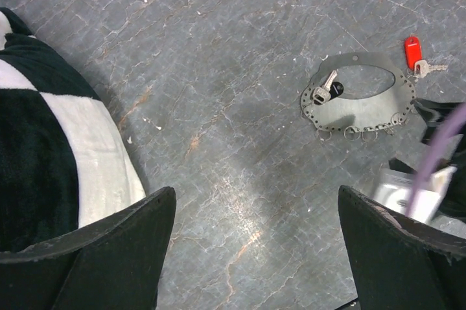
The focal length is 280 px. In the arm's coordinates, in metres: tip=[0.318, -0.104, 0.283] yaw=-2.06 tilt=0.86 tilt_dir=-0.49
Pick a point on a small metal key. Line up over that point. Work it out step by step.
Small metal key: pixel (320, 93)
Going straight down, the gripper lands at: (257, 164)
Gap right in the picture ≈ 0.094 m
Gap up in the picture ≈ 0.104 m
Picture right, in the arm's axes = (cos(yaw), sin(yaw)) = (cos(-2.06), sin(-2.06)) = (-0.470, -0.883)
Picture up, in the arm's axes = (-sin(yaw), cos(yaw)) = (0.883, -0.470)
Move = gap right × picture right + gap up × picture up = 0.094 × (-0.470, -0.883) + 0.104 × (0.883, -0.470) = (0.048, -0.132) m
New position = tip + move = (0.318, -0.104) + (0.048, -0.132) = (0.366, -0.236) m
Length of the move = √(0.048² + (-0.132)²) = 0.140 m
Lined up before moving (within 0.02 m)? 0.140 ≥ 0.02, so no
